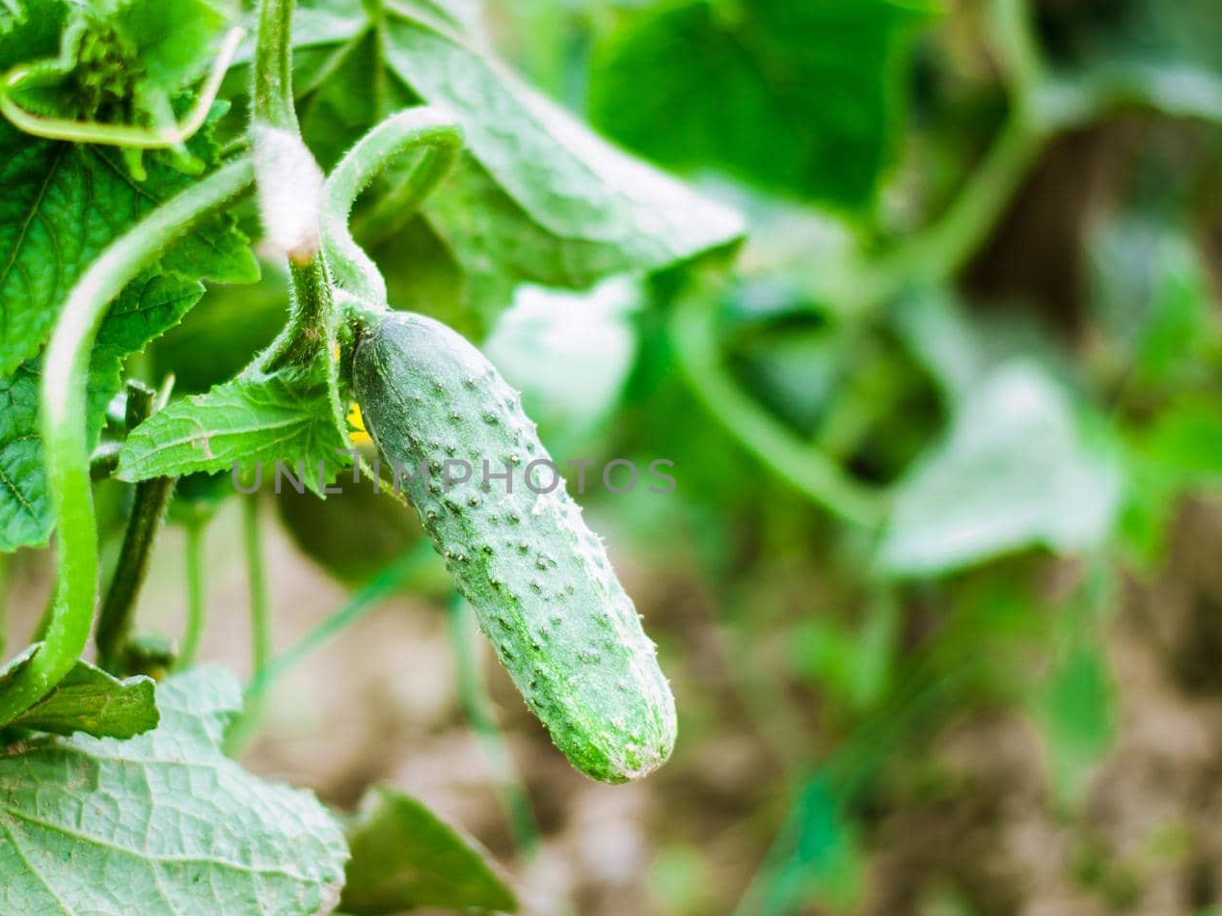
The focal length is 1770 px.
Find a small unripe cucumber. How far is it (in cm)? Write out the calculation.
Location: (514, 544)
Edges: (385, 317), (648, 770)
Apparent size = √((648 - 385)² + (770 - 317)²) = 524 px
True size ≈ 9.4 cm
Depth = focal length × true size / apparent size = 1770 × 9.4 / 524 = 31.8 cm
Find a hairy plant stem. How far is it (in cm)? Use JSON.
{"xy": [72, 446], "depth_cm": 27.4}
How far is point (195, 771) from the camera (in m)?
0.341
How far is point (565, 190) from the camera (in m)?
0.407
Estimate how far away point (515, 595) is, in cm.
31.2
